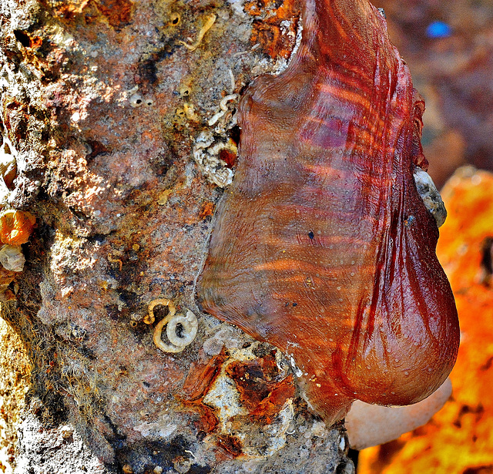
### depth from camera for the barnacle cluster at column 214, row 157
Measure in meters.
0.139

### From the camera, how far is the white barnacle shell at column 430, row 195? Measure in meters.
0.156

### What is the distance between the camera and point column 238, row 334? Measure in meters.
0.145

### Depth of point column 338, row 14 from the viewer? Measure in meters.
0.141

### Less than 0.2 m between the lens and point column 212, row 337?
yes

